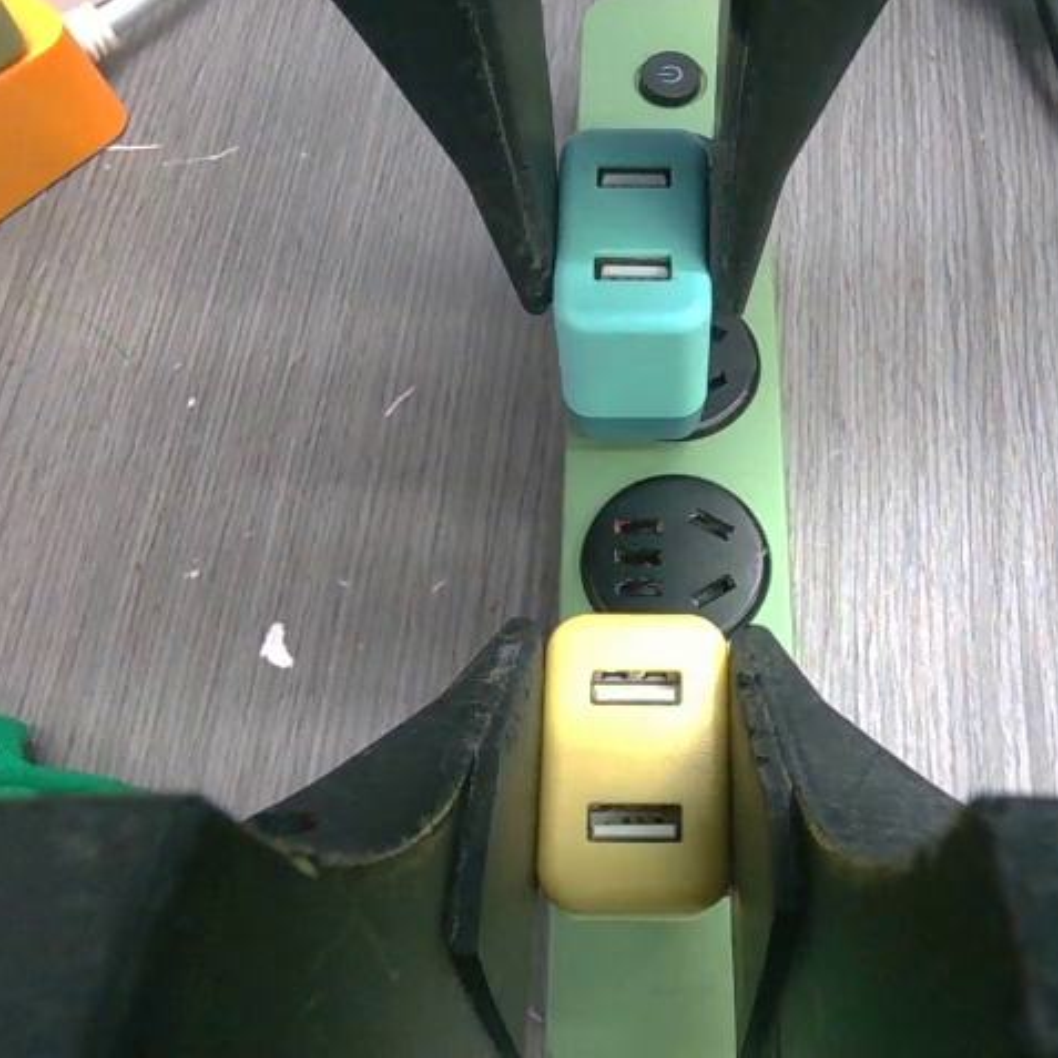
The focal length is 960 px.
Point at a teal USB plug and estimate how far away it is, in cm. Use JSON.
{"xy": [631, 209], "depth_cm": 15.7}
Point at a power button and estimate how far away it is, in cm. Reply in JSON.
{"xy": [670, 72], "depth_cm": 22.5}
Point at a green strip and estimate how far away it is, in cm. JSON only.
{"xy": [637, 970], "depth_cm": 15.7}
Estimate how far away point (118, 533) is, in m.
0.219
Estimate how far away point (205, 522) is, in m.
0.220
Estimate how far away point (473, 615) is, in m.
0.213
